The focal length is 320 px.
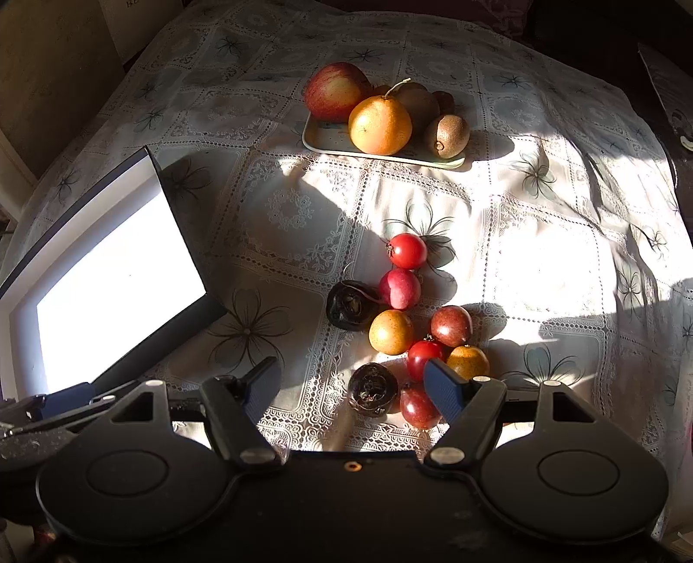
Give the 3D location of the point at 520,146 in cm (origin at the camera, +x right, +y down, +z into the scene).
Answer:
(20.6, -17.1, 34.1)

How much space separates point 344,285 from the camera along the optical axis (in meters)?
0.26

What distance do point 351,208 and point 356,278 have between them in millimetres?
67

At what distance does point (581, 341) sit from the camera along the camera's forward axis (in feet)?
0.78

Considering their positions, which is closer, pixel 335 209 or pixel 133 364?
pixel 133 364

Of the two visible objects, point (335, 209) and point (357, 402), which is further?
point (335, 209)

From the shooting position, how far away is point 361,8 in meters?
0.64

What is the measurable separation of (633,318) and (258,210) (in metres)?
0.42

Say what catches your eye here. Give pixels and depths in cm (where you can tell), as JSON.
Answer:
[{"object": "apple", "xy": [336, 90], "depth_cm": 29.7}, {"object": "kiwi", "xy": [447, 135], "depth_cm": 30.2}, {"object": "dark wrinkled fruit", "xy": [374, 389], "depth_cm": 23.2}, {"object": "lace cloth", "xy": [303, 207]}, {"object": "pale tray", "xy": [329, 140], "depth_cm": 34.0}]

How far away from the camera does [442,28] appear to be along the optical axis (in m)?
0.59

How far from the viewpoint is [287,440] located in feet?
0.72

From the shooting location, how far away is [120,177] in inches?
10.52

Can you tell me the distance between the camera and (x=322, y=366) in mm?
256

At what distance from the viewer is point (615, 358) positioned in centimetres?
23.1

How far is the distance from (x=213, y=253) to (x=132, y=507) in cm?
26.5

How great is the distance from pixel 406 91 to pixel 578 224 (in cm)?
24.9

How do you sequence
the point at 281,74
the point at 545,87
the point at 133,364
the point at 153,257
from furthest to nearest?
the point at 545,87 → the point at 281,74 → the point at 153,257 → the point at 133,364

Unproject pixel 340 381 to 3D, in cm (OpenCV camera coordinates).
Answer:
(-1.3, 7.9, 25.3)
